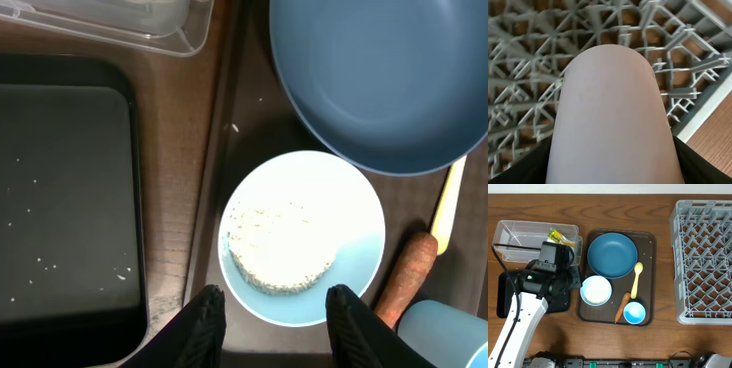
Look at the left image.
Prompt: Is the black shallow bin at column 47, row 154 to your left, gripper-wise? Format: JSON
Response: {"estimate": true}

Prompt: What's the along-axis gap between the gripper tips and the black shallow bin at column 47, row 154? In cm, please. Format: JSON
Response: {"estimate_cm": 13.5}

